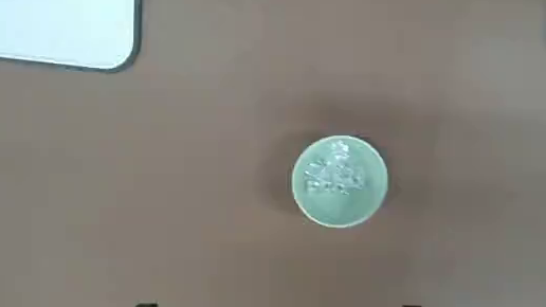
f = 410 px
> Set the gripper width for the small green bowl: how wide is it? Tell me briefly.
Somewhere near 13.2 cm.
